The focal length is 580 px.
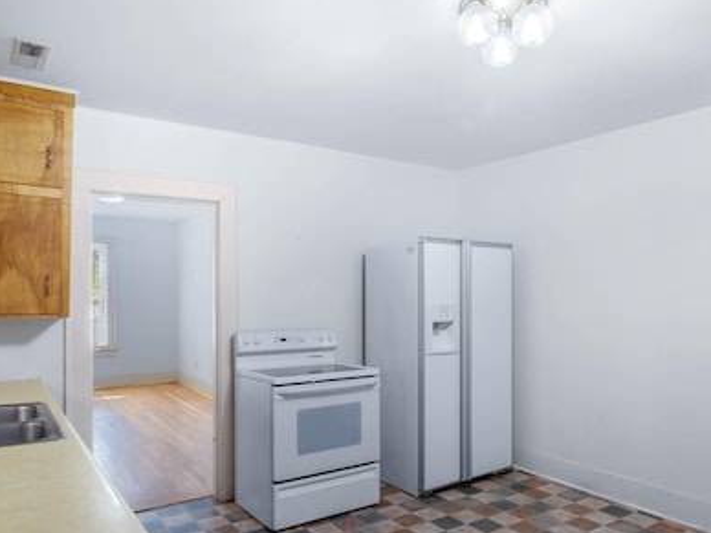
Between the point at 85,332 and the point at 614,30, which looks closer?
the point at 614,30

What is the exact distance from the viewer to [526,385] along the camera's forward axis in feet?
13.1

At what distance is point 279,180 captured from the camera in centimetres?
383

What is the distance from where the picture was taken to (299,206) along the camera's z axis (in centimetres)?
390

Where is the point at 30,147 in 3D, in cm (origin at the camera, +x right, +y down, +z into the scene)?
(-152, -55, 278)

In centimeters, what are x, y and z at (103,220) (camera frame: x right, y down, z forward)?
(-329, -59, 771)

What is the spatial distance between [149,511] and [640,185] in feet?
11.3

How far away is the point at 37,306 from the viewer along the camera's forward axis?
275 centimetres

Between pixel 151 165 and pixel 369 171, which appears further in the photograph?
pixel 369 171

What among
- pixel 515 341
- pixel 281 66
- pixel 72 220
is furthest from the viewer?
pixel 515 341

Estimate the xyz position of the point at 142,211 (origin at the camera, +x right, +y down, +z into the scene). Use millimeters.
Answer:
(-2663, -676, 7363)

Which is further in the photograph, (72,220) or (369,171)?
(369,171)

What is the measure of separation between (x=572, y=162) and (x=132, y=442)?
161 inches

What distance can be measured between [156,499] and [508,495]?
2179mm

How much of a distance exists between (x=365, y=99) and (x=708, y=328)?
2.19 metres

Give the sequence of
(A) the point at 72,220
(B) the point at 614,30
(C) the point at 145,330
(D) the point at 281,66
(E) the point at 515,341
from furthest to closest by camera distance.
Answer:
1. (C) the point at 145,330
2. (E) the point at 515,341
3. (A) the point at 72,220
4. (D) the point at 281,66
5. (B) the point at 614,30

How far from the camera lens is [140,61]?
101 inches

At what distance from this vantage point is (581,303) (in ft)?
12.1

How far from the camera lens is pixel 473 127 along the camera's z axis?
3474mm

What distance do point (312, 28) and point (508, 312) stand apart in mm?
2476

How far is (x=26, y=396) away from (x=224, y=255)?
135cm

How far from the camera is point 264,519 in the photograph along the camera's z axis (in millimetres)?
3083

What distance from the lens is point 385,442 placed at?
3.85 metres
